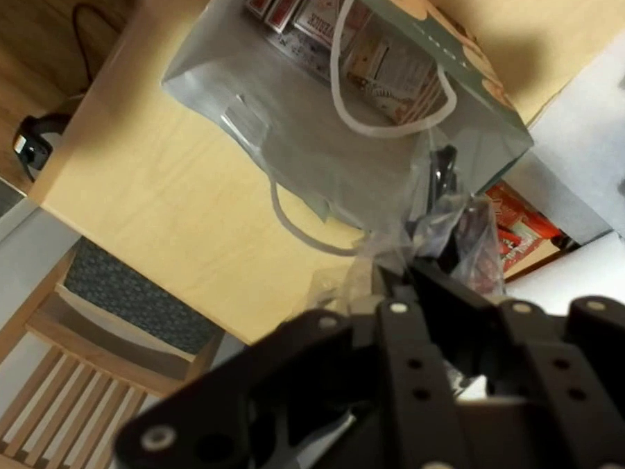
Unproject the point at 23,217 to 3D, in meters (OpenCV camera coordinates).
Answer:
(-0.835, -0.049, 1.483)

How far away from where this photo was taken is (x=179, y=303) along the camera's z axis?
1.223 m

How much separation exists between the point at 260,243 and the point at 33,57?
113.1 cm

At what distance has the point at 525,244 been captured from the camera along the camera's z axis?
2.029 feet

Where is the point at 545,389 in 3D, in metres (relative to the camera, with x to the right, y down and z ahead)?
(0.041, 0.027, 0.089)

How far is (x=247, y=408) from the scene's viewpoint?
9.4 centimetres

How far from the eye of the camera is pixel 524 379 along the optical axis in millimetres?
96

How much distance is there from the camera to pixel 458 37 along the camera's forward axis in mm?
430

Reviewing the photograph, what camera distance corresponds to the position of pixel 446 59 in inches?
13.43

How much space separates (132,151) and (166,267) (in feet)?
0.620

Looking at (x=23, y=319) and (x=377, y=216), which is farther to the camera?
(x=23, y=319)

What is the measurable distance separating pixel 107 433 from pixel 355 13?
47.19 inches

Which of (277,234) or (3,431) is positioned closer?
(277,234)

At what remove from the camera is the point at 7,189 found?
1725 mm

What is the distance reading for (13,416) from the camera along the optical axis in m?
1.153

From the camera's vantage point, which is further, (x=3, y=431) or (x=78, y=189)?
(x=3, y=431)

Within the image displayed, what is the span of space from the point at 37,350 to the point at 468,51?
126.8 centimetres

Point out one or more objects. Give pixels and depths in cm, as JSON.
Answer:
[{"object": "bag", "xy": [320, 143], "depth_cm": 40.9}]
